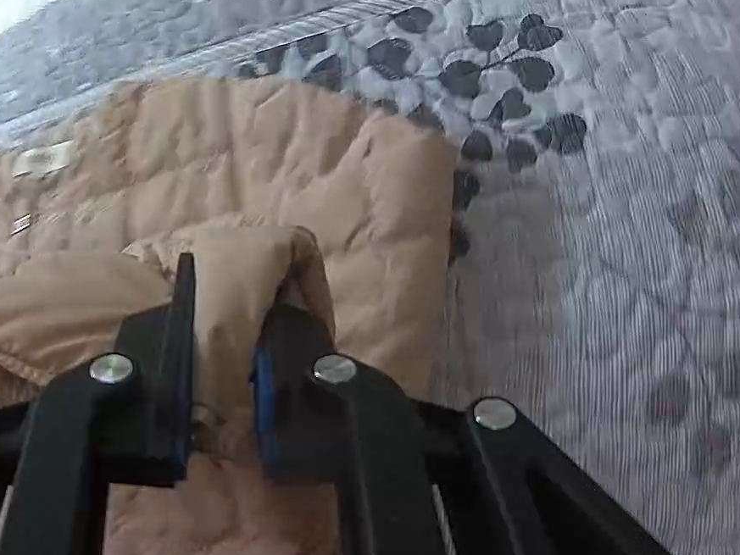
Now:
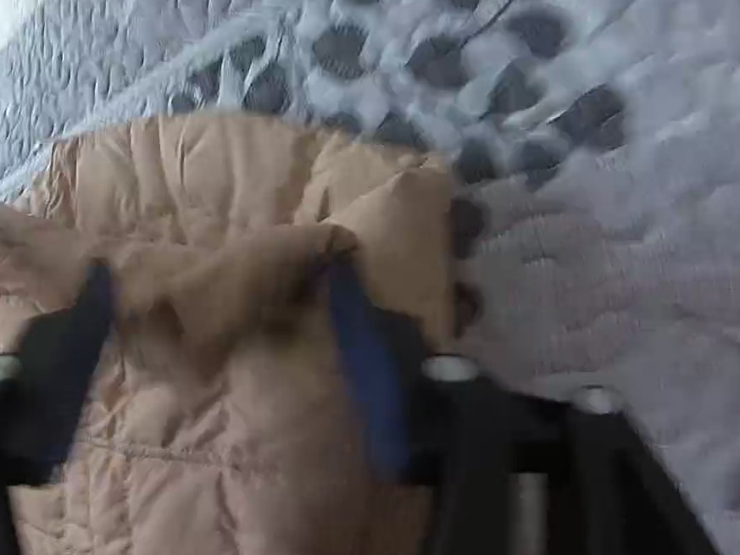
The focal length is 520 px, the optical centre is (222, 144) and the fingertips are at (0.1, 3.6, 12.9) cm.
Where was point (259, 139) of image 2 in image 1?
[321, 102]
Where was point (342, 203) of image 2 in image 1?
[381, 152]
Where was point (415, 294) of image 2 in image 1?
[424, 227]
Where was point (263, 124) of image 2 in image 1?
[325, 93]
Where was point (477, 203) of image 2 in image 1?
[474, 174]
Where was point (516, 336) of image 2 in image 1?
[489, 270]
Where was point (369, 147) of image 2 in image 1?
[404, 121]
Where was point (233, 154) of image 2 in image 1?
[299, 109]
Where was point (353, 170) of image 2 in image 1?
[391, 133]
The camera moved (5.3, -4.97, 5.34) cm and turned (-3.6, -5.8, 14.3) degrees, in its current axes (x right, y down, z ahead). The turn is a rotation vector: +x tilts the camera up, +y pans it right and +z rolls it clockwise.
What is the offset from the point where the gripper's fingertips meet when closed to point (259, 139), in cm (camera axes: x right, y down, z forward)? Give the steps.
In image 1: (321, 102)
Lens distortion: small
With the camera's turn undone = (321, 102) rotated by (3.6, 5.8, -14.3) degrees = (359, 37)
Parallax in y = 37 - 139 = -102 px
Pixels from centre = 37 - 144 = -107 px
Depth = (focal length × move down - pixels from centre × move ahead) / parallax = (520 × (-4.97) - (-107) × 5.34) / (-102) = (-2584.4 - (-571.38)) / (-102) = -2013.02 / (-102) = 19.7 cm
Right of the camera = (x - centre x) × depth / focal length = (259 - 222) × 19.7 / 520 = 1.4 cm
Down from the camera = (y - centre y) × depth / focal length = (139 - 144) × 19.7 / 520 = -0.2 cm
Offset = (right, down, depth) - fingertips = (1.4, -0.2, 19.7) - (0.1, 3.6, 12.9) = (1.3, -3.8, 6.8) cm
Between the fingers? no
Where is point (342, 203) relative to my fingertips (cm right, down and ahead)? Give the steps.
In image 1: (381, 152)
Lens distortion: small
With the camera's turn undone = (381, 152) rotated by (3.6, 5.8, -14.3) degrees = (433, 71)
Parallax in y = 71 - 203 = -132 px
Pixels from centre = 71 - 144 = -73 px
Depth = (focal length × move down - pixels from centre × move ahead) / parallax = (520 × (-4.97) - (-73) × 5.34) / (-132) = (-2584.4 - (-389.82)) / (-132) = -2194.58 / (-132) = 16.6 cm
Right of the camera = (x - centre x) × depth / focal length = (342 - 222) × 16.6 / 520 = 3.8 cm
Down from the camera = (y - centre y) × depth / focal length = (203 - 144) × 16.6 / 520 = 1.9 cm
Offset = (right, down, depth) - fingertips = (3.8, 1.9, 16.6) - (0.1, 3.6, 12.9) = (3.7, -1.7, 3.7) cm
Between the fingers? no
